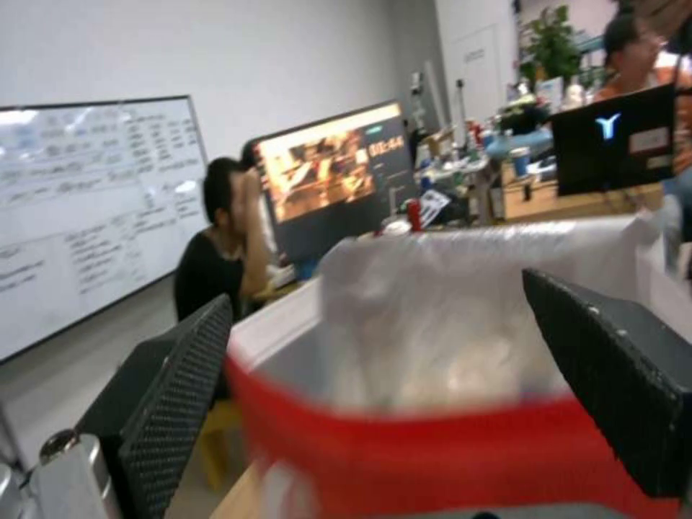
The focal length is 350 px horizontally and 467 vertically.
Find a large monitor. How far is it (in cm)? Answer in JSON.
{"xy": [331, 179], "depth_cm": 139.1}
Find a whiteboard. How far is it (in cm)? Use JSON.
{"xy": [87, 217], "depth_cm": 201.5}
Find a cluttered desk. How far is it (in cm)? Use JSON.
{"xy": [548, 194], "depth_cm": 150.3}
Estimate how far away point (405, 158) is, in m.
1.48
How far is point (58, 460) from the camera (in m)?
0.06
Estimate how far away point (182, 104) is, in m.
2.60
